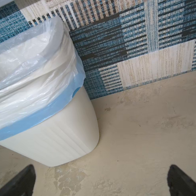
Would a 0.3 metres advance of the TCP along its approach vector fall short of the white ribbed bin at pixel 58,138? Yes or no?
No
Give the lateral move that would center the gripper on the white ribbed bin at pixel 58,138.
Left 0.095 metres
